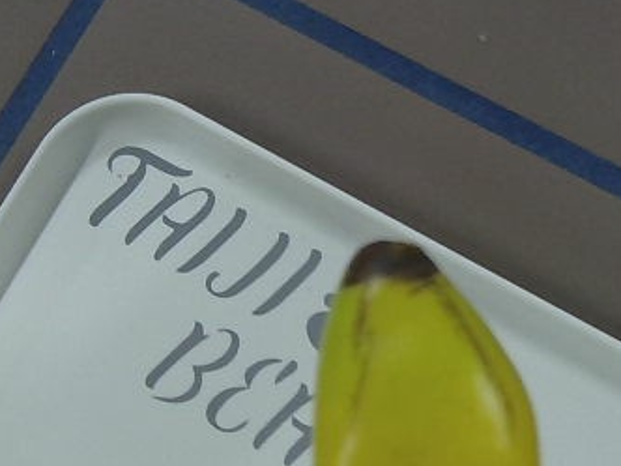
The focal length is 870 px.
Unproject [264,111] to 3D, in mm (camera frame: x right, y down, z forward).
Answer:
(-15, -41, 296)

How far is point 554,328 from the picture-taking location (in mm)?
270

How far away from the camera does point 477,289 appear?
10.78 inches

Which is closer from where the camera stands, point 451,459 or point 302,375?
point 451,459

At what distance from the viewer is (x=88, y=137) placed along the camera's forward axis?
0.293 metres

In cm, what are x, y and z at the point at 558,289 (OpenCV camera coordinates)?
(8.0, 1.8, 27.8)

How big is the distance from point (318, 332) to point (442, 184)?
0.064 m

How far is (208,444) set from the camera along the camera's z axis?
0.908 ft

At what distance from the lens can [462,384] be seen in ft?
0.426

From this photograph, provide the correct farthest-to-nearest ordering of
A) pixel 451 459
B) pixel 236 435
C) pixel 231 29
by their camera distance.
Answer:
1. pixel 231 29
2. pixel 236 435
3. pixel 451 459

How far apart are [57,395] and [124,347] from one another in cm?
2.6

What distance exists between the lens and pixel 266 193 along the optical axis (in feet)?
0.946

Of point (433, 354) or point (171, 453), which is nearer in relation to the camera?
point (433, 354)

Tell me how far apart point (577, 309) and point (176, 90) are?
152 millimetres

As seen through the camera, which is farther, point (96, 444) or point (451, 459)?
point (96, 444)

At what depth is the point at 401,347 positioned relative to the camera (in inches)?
5.18

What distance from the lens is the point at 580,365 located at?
0.271 metres

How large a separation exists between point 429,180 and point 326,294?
5.1cm

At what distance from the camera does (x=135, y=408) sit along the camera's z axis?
0.281 meters

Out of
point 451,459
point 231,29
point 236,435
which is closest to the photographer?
point 451,459

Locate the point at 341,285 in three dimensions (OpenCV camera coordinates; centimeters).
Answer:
(0.6, 1.0, 16.4)

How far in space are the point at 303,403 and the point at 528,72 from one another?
13.3cm

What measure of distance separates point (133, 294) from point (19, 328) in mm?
38
